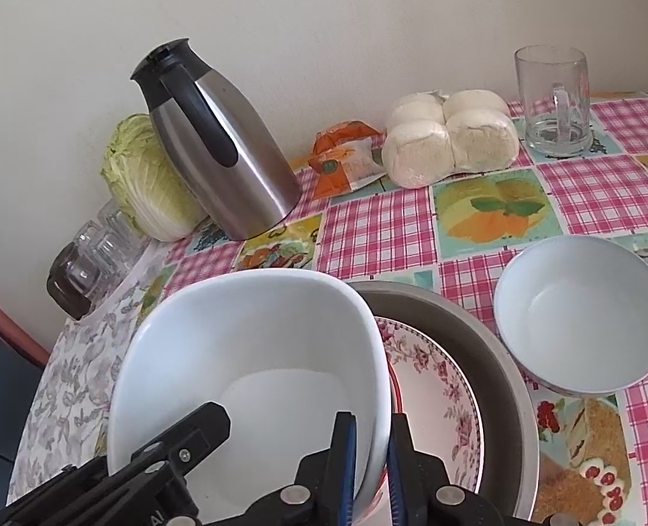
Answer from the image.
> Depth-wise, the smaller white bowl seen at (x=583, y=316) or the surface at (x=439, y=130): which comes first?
The smaller white bowl seen at (x=583, y=316) is in front.
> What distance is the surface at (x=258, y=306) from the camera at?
Roughly 15.7cm.
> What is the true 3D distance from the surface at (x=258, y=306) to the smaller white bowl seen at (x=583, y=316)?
roughly 19.8cm
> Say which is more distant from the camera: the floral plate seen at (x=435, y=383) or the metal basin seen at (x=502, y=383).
I think the floral plate.
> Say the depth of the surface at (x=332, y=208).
Depth: 44.2cm.
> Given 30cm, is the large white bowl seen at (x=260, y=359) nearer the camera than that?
Yes
